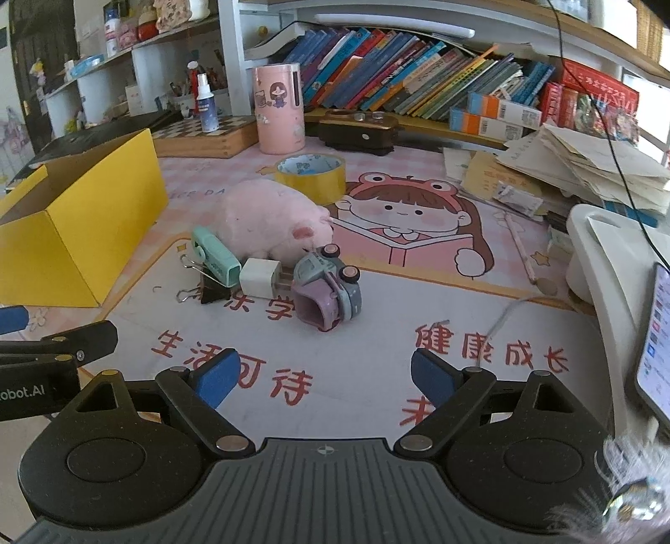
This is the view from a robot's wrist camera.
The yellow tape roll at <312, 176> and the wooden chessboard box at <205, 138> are 30 centimeters apart.
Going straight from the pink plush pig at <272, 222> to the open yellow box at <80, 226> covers 19 centimeters.
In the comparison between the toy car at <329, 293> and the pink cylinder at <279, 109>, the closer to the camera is the toy car.
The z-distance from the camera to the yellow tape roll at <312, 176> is 35 centimeters.
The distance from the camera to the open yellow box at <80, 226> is 23 centimeters.
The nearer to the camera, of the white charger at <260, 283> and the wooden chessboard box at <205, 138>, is the white charger.
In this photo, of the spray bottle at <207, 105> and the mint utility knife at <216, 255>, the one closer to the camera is the mint utility knife.
